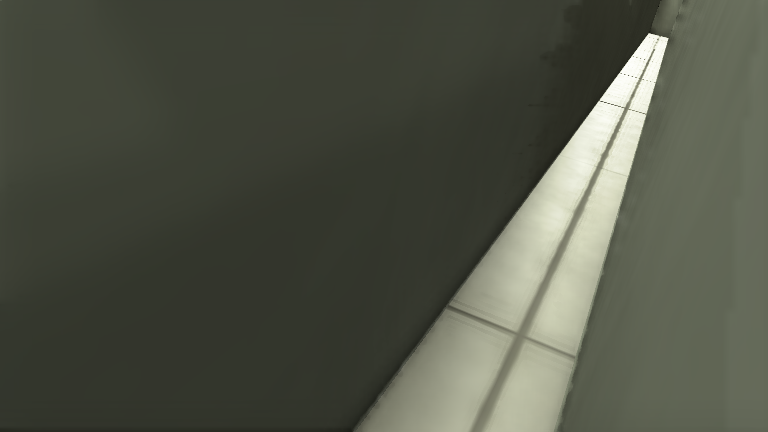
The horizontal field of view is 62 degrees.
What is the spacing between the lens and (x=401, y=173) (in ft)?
1.052

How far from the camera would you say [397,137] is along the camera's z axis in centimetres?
29.6

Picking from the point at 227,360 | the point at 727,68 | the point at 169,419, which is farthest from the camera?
the point at 727,68

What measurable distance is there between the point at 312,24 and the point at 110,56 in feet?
0.255

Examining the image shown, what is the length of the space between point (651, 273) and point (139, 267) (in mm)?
183

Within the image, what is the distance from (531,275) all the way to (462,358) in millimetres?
187

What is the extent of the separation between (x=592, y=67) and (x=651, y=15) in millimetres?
2438

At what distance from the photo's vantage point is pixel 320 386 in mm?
319

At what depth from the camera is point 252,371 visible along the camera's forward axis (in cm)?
23.7

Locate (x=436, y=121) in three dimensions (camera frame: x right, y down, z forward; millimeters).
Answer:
(28, -51, 346)

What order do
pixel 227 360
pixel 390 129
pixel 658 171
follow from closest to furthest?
pixel 227 360
pixel 390 129
pixel 658 171

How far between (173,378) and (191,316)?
0.064 feet

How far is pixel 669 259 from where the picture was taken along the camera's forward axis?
8.20 inches

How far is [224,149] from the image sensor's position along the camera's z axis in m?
0.171

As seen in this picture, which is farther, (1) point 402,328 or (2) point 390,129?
(1) point 402,328

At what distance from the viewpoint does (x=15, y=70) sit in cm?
10.7

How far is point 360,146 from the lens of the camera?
0.847 feet

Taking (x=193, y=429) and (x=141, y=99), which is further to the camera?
(x=193, y=429)

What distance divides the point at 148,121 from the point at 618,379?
0.572 ft

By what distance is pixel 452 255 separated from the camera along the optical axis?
52.3cm

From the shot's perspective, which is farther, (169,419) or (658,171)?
(658,171)

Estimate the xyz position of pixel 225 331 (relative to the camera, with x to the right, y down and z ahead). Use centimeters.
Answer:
(-5.1, 3.7, 20.7)

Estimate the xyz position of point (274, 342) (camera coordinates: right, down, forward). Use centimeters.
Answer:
(-4.2, 4.9, 24.7)
